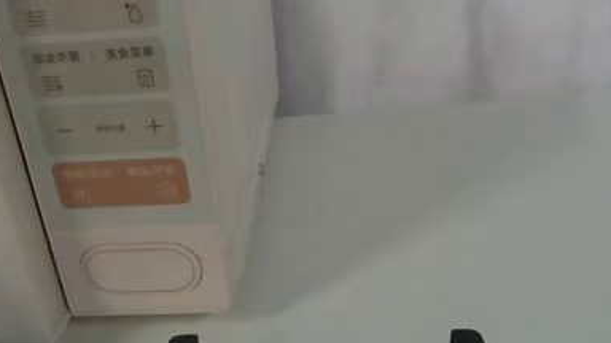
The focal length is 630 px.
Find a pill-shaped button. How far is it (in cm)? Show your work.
Pixel: (147, 269)
Edges: (86, 270), (201, 266)
Size in the image = sqrt((201 - 86)**2 + (270 - 266)**2) = 115 px
Real size ~ 5.4 cm
Depth = focal length * real size / size in the image = 630 * 5.4 / 115 = 29.6 cm
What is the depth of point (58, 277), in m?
0.305
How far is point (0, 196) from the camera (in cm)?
27.6
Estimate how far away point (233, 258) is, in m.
0.302
